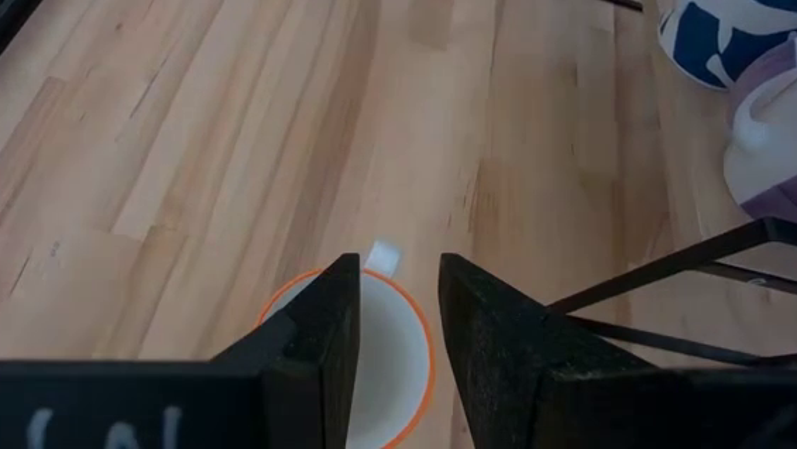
Input: how far do the fingers have to go forward to get to the orange-rimmed mug
Output: 79 mm
